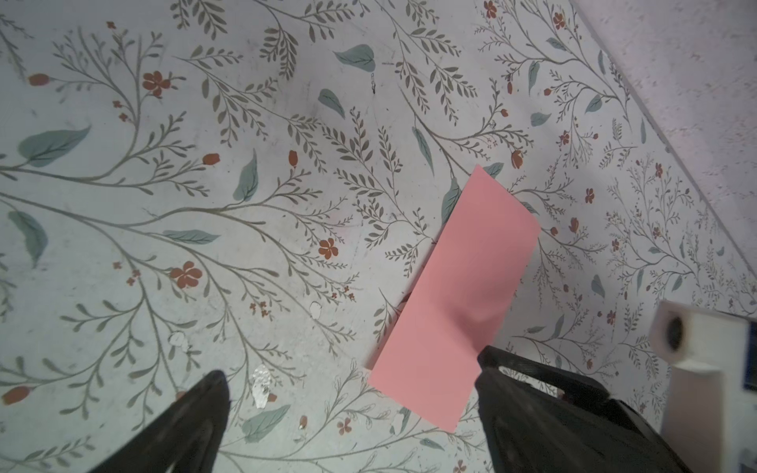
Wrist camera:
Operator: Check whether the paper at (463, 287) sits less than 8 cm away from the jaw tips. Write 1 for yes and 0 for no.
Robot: 0
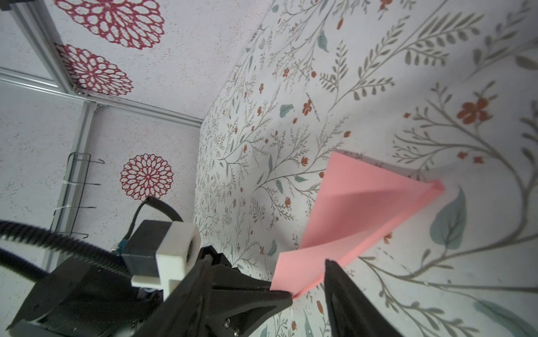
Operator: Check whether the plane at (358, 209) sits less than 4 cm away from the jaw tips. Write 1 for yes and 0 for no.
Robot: 0
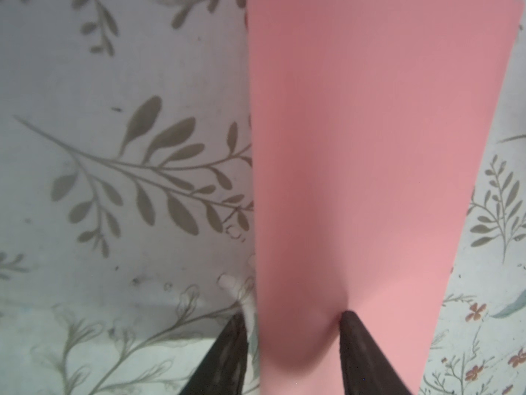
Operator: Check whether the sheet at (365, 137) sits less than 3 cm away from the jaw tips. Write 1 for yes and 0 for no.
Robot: 0
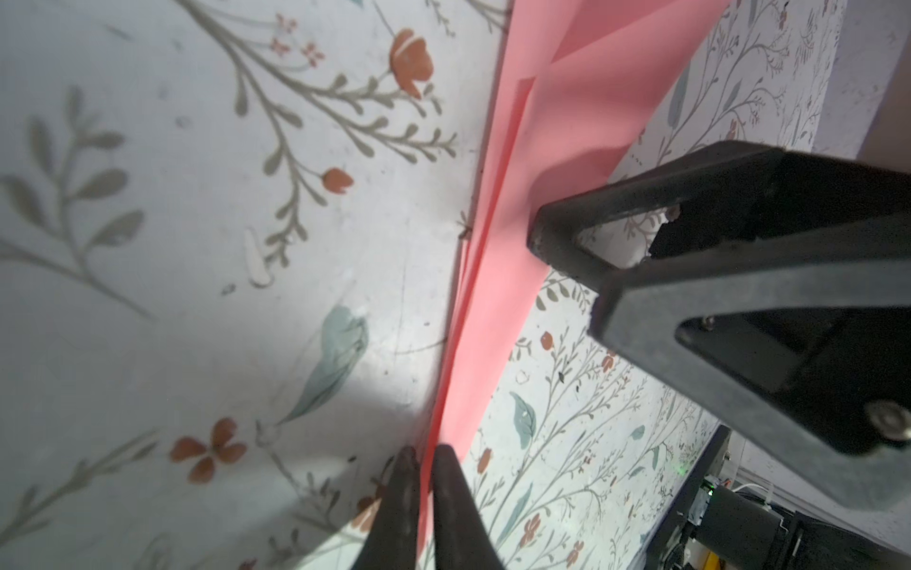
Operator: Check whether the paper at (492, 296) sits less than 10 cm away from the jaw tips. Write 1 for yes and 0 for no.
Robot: 1
